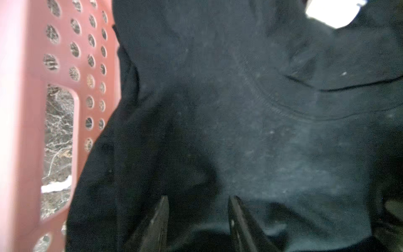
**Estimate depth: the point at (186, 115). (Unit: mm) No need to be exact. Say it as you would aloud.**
one hundred eight millimetres

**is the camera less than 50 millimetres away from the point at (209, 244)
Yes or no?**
no

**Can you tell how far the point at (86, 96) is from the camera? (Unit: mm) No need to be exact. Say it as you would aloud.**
one hundred five millimetres

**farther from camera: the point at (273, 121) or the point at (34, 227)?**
the point at (273, 121)

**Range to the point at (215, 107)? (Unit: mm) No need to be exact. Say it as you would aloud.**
one hundred seven millimetres

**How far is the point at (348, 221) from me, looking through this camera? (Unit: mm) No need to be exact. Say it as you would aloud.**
one hundred four millimetres

